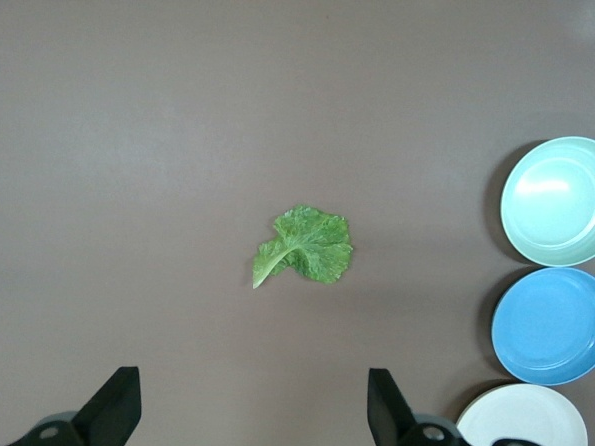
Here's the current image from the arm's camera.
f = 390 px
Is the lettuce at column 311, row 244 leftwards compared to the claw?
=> no
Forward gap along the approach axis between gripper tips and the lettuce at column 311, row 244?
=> about 43.9 cm
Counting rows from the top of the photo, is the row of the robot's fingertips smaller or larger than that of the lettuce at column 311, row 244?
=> larger
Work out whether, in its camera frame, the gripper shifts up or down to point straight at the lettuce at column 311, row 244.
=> up
